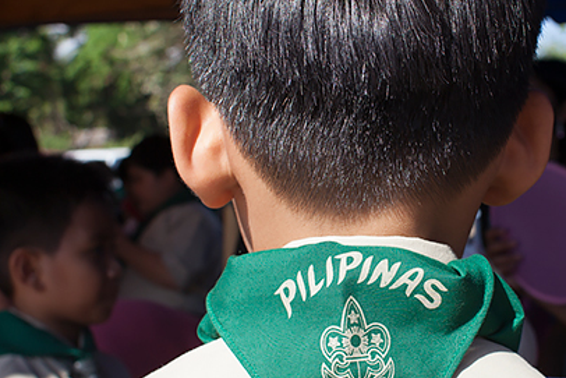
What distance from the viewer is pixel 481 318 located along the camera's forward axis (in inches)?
27.1

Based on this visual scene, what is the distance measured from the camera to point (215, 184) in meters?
0.82

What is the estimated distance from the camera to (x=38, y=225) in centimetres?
199

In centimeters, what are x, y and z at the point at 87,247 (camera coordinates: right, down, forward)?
(-46, 14, 200)

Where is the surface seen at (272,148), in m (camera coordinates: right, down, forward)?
(-0.01, -0.04, 0.75)

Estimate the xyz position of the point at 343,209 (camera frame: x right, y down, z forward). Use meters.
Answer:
(0.06, 0.02, 0.74)

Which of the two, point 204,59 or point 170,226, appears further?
point 170,226

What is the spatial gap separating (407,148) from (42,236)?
1.42m

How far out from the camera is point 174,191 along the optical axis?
3.90 m

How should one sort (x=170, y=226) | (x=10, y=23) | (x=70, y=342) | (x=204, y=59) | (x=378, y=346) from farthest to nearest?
1. (x=10, y=23)
2. (x=170, y=226)
3. (x=70, y=342)
4. (x=204, y=59)
5. (x=378, y=346)

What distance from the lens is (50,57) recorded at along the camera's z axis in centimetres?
3250

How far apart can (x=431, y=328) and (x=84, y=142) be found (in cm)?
3445

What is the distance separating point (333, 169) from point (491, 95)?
0.54 feet

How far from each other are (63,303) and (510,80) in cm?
140

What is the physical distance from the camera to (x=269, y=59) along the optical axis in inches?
29.1

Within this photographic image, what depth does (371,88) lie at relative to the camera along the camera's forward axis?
706 mm

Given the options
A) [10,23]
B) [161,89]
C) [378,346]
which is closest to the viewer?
[378,346]

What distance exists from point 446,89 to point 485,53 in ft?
0.17

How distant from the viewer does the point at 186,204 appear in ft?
11.7

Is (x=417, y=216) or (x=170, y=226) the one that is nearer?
(x=417, y=216)

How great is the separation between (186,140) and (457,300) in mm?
305

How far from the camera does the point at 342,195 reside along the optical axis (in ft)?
2.42

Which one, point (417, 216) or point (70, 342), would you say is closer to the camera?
point (417, 216)
